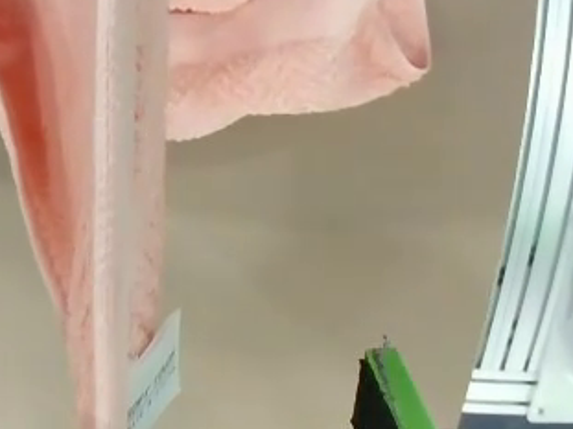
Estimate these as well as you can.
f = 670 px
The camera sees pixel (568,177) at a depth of 66 centimeters.
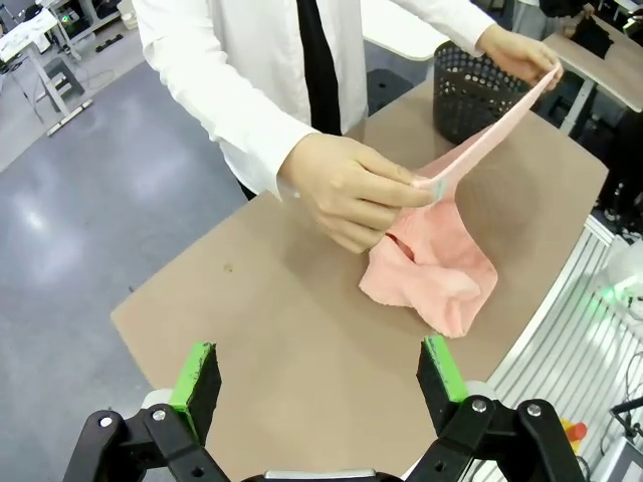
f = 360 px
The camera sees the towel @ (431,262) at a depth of 62 centimeters.
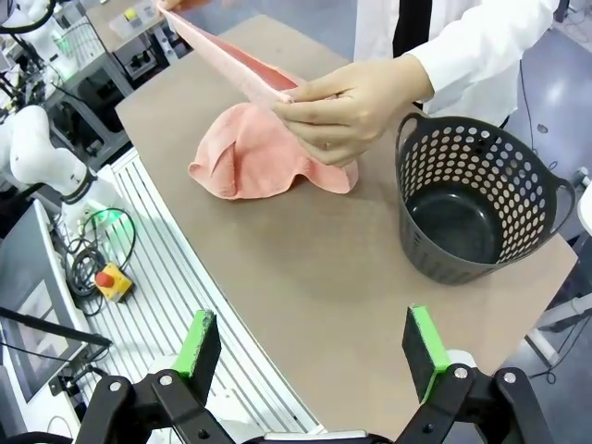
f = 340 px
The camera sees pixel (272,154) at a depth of 70 centimeters.
